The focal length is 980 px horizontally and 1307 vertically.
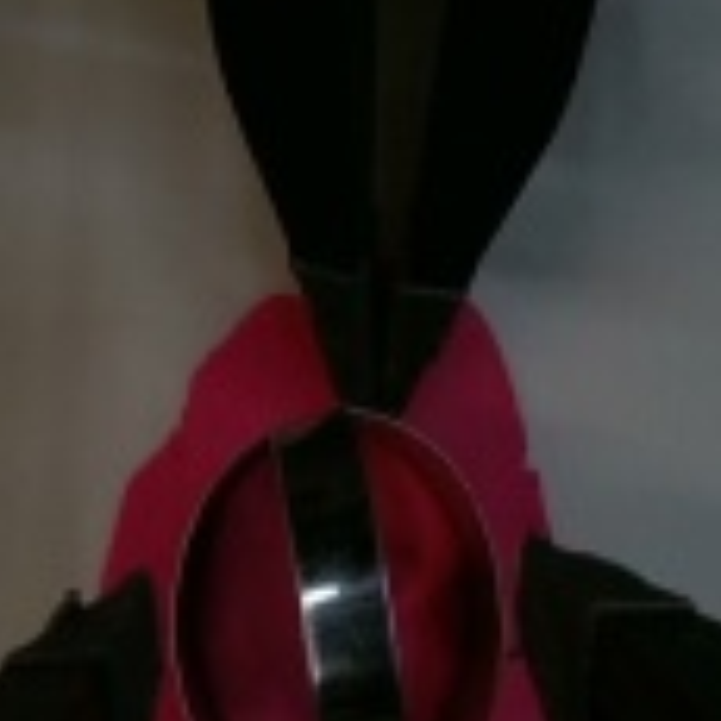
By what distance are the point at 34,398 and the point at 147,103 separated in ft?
0.182

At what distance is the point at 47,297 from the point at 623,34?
0.452 feet

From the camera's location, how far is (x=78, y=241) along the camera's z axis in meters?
0.217

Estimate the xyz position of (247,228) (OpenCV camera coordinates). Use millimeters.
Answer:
(-26, -22, 222)

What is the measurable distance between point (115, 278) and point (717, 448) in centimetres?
13.6

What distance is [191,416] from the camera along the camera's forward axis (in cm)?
21.5

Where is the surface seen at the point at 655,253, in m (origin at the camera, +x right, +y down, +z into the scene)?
(0.066, -0.017, 0.228)

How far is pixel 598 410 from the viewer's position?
223 mm

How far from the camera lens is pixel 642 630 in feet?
0.364

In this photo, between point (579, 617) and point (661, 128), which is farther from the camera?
point (661, 128)

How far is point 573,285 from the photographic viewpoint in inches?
8.90

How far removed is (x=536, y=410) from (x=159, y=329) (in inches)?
3.33

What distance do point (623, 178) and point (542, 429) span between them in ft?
0.153

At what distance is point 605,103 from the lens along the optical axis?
232mm

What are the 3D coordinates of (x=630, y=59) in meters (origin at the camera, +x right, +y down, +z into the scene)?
(0.061, -0.051, 0.234)

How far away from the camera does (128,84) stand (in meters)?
0.223

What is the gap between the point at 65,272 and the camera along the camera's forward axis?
0.710 feet

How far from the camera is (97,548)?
0.210 meters
